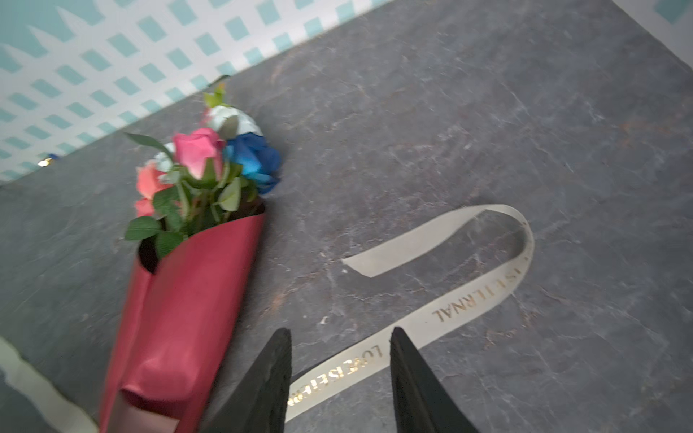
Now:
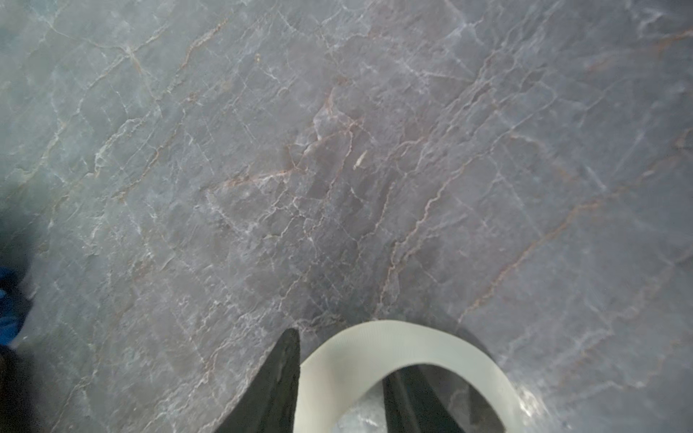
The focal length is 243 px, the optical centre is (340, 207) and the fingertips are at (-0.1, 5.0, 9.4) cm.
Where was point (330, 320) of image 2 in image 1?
[442, 204]
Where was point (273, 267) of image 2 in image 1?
[418, 180]
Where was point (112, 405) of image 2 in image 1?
[317, 227]
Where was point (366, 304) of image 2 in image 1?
[461, 200]
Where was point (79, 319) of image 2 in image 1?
[307, 189]
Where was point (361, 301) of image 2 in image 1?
[458, 198]
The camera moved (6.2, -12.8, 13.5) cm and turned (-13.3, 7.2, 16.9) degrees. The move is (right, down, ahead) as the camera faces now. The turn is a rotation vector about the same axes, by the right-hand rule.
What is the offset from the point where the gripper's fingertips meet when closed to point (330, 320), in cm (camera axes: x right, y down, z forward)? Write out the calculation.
Same point in image 1: (442, 204)
Lens distortion: small
Corrected for the turn = (442, 204) rotated by (13.3, -7.2, -16.9) degrees = (398, 123)
Parallax in y = 123 − 320 = -197 px
Pixels from centre = 123 − 207 = -84 px
Depth = (focal length × move down − pixels from centre × move ahead) ÷ parallax = (243 × (-12.8) − (-84) × 13.5) ÷ (-197) = (-3110.4 − (-1134)) ÷ (-197) = -1976.4 ÷ (-197) = 10.0 cm
Right of the camera ≈ -0.4 cm
Down from the camera ≈ 4.4 cm
From the fingertips = (right, down, depth) − fingertips = (-0.4, 4.4, 10.0) − (-0.1, 5.0, 9.4) = (-0.3, -0.6, 0.6) cm
Between the fingers? maybe
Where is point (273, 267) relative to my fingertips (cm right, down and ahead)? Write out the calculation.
Same point in image 1: (418, 180)
Lens distortion: small
Corrected for the turn = (418, 180) rotated by (13.3, -7.2, -16.9) degrees = (370, 104)
Parallax in y = 104 − 267 = -163 px
Pixels from centre = 104 − 207 = -103 px
Depth = (focal length × move down − pixels from centre × move ahead) ÷ parallax = (243 × (-12.8) − (-103) × 13.5) ÷ (-163) = (-3110.4 − (-1390.5)) ÷ (-163) = -1719.9 ÷ (-163) = 10.6 cm
Right of the camera = (x − centre x) × depth ÷ focal length = (273 − 340) × 10.6 ÷ 243 = -2.9 cm
Down from the camera = (y − centre y) × depth ÷ focal length = (267 − 207) × 10.6 ÷ 243 = 2.6 cm
From the fingertips = (right, down, depth) − fingertips = (-2.9, 2.6, 10.6) − (-0.1, 5.0, 9.4) = (-2.8, -2.4, 1.2) cm
Between the fingers? no
